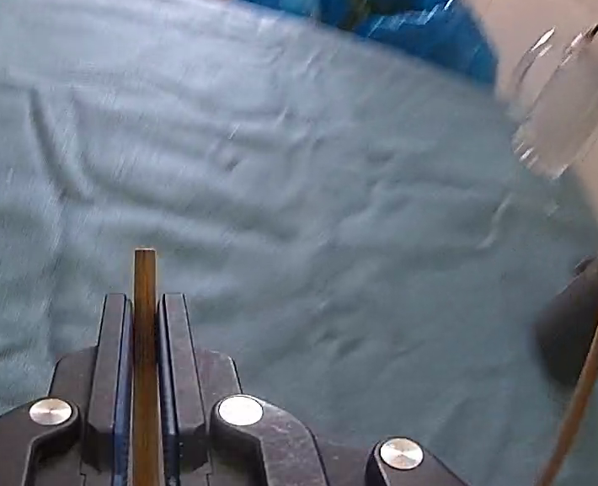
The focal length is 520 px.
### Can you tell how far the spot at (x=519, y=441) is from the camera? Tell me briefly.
That's 31.7 centimeters.

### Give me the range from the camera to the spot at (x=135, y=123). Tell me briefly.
The depth is 35.1 centimeters.

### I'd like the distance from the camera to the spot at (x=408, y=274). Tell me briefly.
About 36.8 centimeters.

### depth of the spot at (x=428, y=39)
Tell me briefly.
Around 64.3 centimeters.

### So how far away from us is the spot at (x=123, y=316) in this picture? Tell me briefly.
10.6 centimeters or so.

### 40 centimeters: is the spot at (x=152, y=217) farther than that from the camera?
No.

